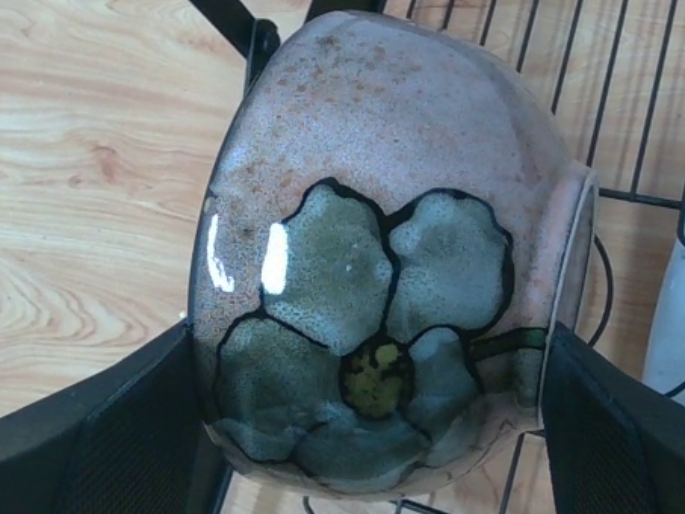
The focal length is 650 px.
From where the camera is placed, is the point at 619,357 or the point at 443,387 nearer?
the point at 443,387

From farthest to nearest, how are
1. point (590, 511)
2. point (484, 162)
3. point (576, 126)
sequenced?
point (576, 126), point (484, 162), point (590, 511)

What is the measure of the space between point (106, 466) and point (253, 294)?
3.9 cm

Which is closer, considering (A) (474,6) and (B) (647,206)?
(B) (647,206)

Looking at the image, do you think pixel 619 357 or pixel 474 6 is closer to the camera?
pixel 619 357

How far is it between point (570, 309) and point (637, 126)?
14.5 centimetres

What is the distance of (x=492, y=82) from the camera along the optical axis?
12.9 cm

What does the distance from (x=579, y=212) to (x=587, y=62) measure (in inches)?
6.20

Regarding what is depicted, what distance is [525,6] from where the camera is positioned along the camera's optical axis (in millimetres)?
279

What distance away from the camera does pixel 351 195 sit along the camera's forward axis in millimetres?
118

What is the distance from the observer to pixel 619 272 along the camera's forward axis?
238mm

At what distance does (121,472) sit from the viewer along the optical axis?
0.100 metres

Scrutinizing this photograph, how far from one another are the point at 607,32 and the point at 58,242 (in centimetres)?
28.2

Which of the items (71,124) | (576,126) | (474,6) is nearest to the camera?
(576,126)

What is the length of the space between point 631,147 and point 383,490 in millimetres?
179

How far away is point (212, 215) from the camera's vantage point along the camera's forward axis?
0.124 meters

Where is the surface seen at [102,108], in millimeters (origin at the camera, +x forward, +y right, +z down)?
(359, -128, -80)

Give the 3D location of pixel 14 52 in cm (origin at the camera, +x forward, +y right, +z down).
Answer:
(39.4, -19.0, -11.9)

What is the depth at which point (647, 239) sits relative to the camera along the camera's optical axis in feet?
0.777

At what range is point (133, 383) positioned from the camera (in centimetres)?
10.6

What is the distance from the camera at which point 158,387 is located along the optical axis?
0.114 m

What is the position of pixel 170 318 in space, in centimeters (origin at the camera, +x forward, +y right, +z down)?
(31.1, -7.9, 2.8)

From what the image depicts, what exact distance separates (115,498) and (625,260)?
0.201m
